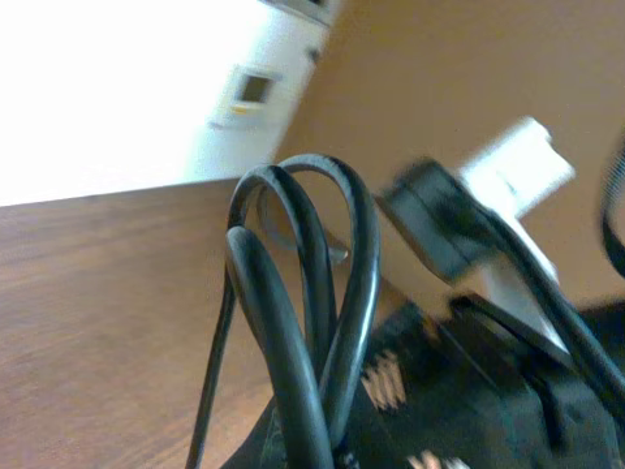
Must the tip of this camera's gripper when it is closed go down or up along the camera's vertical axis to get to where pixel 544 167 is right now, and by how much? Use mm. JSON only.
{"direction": "up", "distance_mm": 55}

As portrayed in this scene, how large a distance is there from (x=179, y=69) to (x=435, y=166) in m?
0.639

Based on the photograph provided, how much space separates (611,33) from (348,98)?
477mm

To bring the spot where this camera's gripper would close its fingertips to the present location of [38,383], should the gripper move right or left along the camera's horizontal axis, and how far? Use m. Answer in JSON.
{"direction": "left", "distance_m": 0.276}

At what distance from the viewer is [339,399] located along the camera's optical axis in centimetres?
7.1

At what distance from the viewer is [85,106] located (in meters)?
0.596

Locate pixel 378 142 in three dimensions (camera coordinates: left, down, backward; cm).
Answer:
(-14.0, -19.4, -88.8)

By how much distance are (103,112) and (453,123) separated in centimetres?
59.8

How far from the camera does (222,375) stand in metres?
0.534

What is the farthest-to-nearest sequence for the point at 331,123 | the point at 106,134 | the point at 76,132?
the point at 331,123
the point at 106,134
the point at 76,132

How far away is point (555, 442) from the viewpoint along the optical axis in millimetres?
111

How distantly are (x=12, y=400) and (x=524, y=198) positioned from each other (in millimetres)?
476

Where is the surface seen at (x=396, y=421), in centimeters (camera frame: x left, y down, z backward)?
(-2.4, 5.4, -12.0)

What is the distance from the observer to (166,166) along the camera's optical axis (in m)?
0.787

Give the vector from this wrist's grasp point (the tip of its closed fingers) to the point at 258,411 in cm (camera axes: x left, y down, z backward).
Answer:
(6.8, 18.1, -42.1)

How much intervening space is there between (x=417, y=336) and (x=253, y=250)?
13.9 centimetres

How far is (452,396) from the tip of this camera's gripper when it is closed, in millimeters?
42

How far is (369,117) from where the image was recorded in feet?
2.921

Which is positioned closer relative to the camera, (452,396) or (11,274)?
(452,396)

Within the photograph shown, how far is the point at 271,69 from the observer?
836mm

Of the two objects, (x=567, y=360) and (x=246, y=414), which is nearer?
(x=567, y=360)

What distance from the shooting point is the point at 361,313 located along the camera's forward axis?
0.076m

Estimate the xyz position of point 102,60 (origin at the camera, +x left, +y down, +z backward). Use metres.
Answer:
(0.281, -0.233, -0.574)

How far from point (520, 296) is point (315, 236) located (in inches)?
3.83

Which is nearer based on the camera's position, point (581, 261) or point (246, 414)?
point (246, 414)

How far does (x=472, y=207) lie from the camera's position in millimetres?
136

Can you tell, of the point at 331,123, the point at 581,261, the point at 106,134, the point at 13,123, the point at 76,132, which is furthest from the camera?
the point at 331,123
